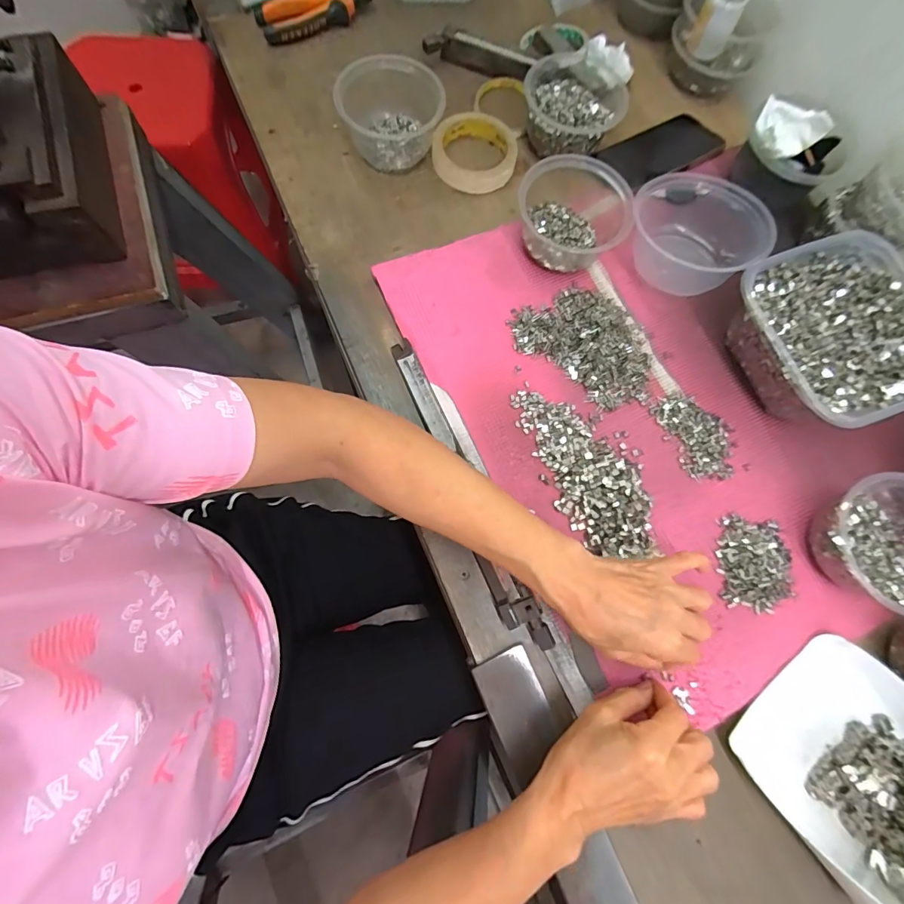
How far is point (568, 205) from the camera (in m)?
0.442
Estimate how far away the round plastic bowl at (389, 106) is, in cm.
49.7
